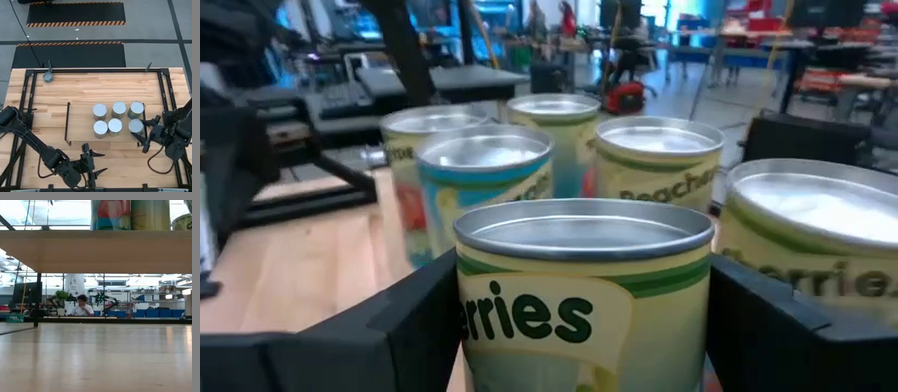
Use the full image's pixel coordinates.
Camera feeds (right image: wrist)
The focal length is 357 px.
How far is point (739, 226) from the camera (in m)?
0.118
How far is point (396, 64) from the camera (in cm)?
56.3
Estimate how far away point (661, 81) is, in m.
4.849
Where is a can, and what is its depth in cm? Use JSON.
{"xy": [583, 286], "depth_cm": 6.8}
